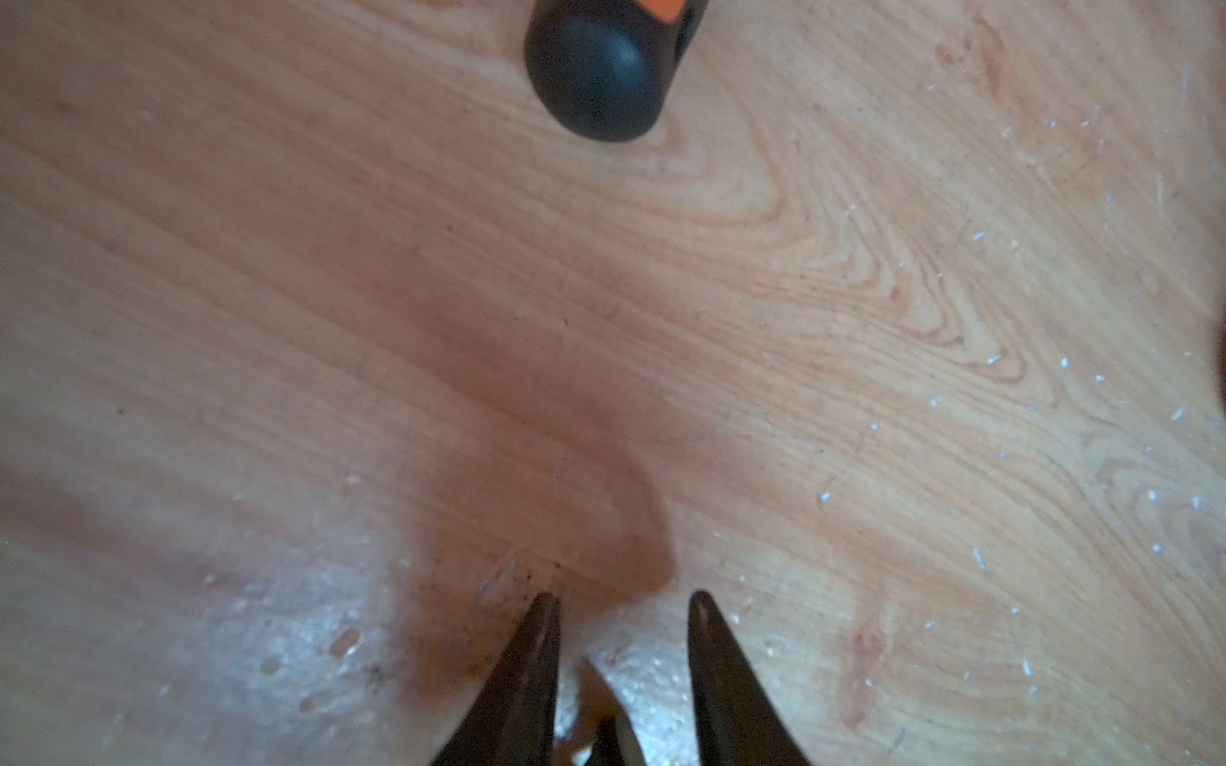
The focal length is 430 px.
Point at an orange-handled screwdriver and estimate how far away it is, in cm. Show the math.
Position in the image: (597, 72)
Opposite edges: (527, 71), (676, 71)
Apparent size = 676 - 527 = 149 px
Physical size ≈ 2.8 cm
Distance = focal length × physical size / apparent size = 430 × 2.8 / 149 = 8.1 cm
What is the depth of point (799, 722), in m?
0.111
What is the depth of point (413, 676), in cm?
8.6
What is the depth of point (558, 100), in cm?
8.3
